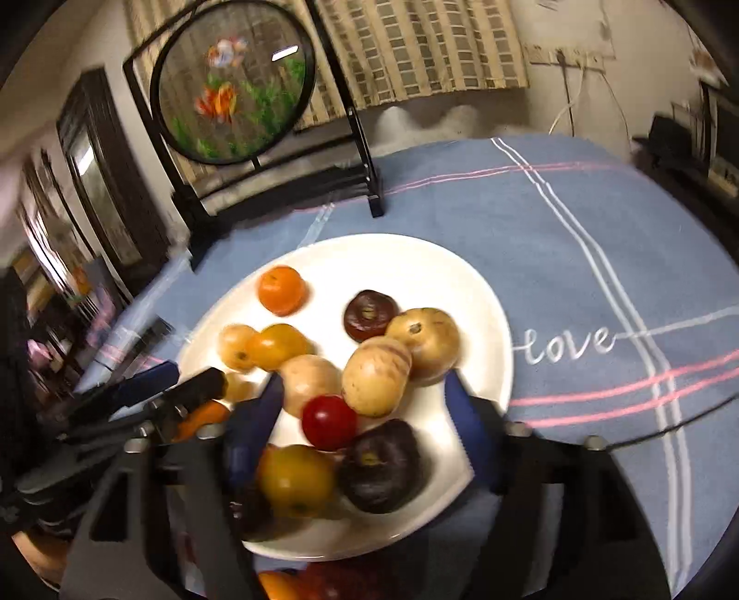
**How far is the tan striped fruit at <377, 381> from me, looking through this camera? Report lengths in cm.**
about 12.6 cm

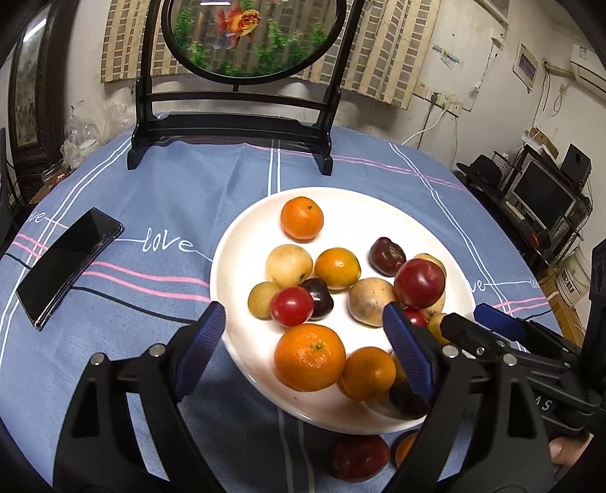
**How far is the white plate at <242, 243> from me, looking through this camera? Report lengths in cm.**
about 20.2 cm

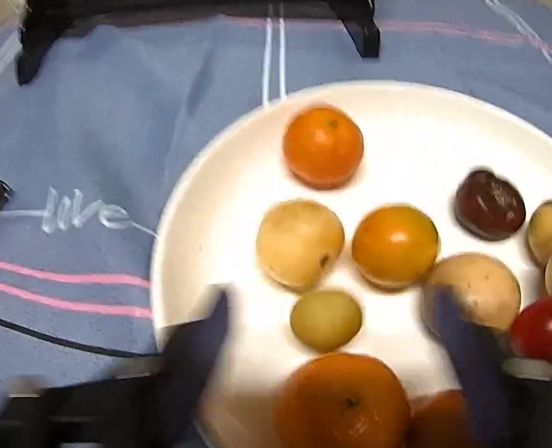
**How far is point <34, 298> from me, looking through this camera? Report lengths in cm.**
about 17.4 cm

